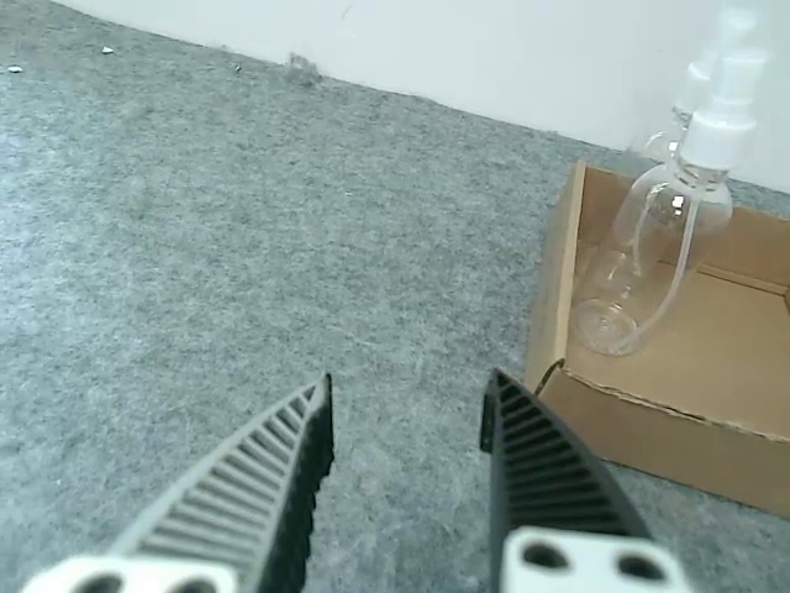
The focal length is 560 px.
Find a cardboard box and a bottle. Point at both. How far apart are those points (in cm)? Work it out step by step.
Cardboard box: pixel (714, 444), depth ~ 21.7 cm
Bottle: pixel (675, 206), depth ~ 24.1 cm
Difference in the image plane ~ 9.6 cm
Depth difference = 24.1 - 21.7 = 2.4 cm
Total distance = sqrt(difference in the image plane**2 + depth difference**2) = sqrt(9.6**2 + 2.4**2) = 9.9 cm
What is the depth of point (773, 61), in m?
0.393
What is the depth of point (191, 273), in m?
0.300
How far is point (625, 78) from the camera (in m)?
0.428
